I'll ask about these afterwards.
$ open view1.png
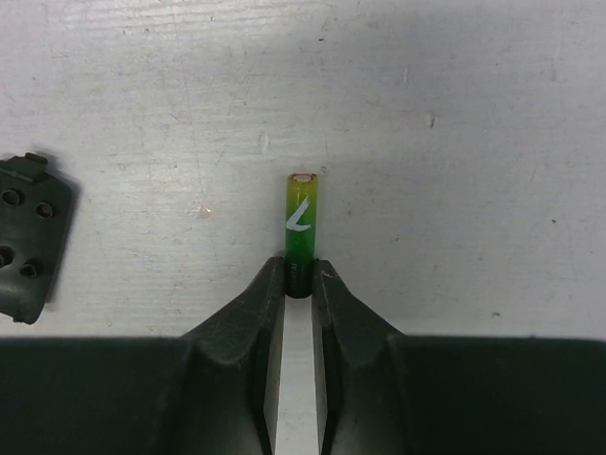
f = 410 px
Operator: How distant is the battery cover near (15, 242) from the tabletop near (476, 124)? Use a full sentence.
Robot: The tabletop near (476, 124) and the battery cover near (15, 242) sit about 162mm from each other.
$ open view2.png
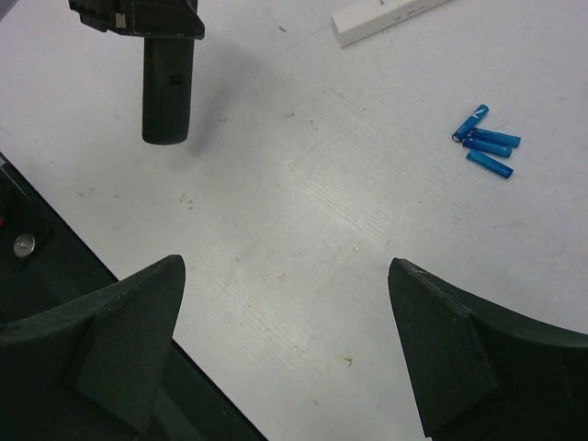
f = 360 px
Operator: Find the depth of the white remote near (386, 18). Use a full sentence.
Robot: Along the camera's viewing axis, the white remote near (386, 18) is 385mm out.
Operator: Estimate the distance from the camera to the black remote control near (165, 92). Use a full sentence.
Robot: The camera's distance to the black remote control near (165, 92) comes out to 340mm.
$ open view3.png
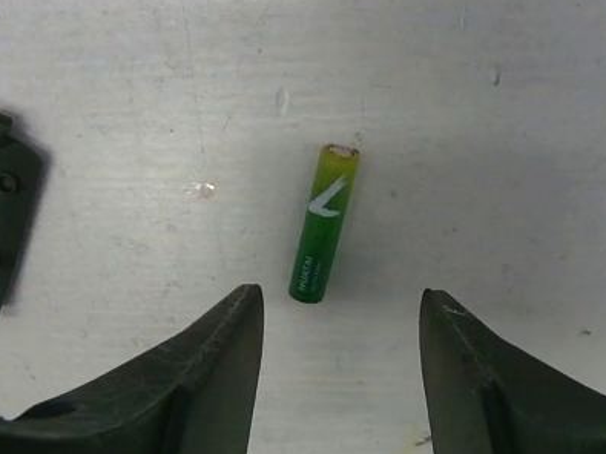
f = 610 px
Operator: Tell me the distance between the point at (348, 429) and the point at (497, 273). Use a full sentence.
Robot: A string stretched from the point at (348, 429) to the point at (497, 273) would measure 70mm.
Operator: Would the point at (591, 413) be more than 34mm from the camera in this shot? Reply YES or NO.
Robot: YES
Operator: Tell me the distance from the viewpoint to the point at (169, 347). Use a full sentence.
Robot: From the viewpoint of this photo, the point at (169, 347) is 103mm away.
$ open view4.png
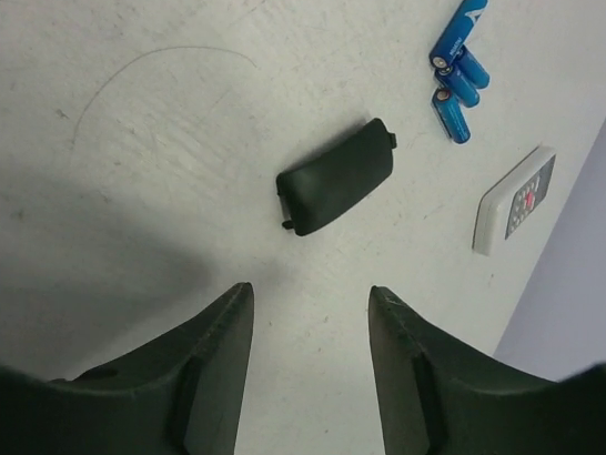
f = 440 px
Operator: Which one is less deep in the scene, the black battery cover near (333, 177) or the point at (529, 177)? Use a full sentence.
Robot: From the camera's viewpoint, the closer of the black battery cover near (333, 177) and the point at (529, 177) is the black battery cover near (333, 177).
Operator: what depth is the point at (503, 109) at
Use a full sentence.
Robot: Along the camera's viewing axis, the point at (503, 109) is 306mm out.
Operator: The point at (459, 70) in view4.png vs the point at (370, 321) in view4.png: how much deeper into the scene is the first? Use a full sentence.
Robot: Taking the point at (370, 321) in view4.png as the reference, the point at (459, 70) in view4.png is farther away by 77mm.
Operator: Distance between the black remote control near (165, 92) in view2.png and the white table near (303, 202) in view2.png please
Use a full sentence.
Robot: A string stretched from the black remote control near (165, 92) in view2.png to the white table near (303, 202) in view2.png would measure 171mm.
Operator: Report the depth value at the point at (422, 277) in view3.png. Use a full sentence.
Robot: The z-distance from the camera to the point at (422, 277) in view3.png is 170mm.
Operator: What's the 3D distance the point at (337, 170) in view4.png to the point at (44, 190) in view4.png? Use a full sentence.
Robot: Measured point to point, the point at (337, 170) in view4.png and the point at (44, 190) in view4.png are 98mm apart.
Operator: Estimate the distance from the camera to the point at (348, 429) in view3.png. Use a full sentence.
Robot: Seen from the camera, the point at (348, 429) in view3.png lies at a depth of 193mm.
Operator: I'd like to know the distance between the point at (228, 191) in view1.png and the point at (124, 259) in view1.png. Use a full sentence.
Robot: The real-world distance between the point at (228, 191) in view1.png and the point at (124, 259) in view1.png is approximately 48mm.
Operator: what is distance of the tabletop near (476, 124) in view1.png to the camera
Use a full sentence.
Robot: The tabletop near (476, 124) in view1.png lies at roughly 130mm from the camera.
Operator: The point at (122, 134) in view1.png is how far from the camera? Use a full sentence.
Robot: Relative to the camera, the point at (122, 134) in view1.png sits at a depth of 132mm.
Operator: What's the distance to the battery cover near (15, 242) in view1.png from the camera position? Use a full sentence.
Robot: The estimated depth of the battery cover near (15, 242) in view1.png from the camera is 144mm.
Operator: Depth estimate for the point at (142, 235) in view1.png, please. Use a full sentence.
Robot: The point at (142, 235) in view1.png is at a depth of 147mm.
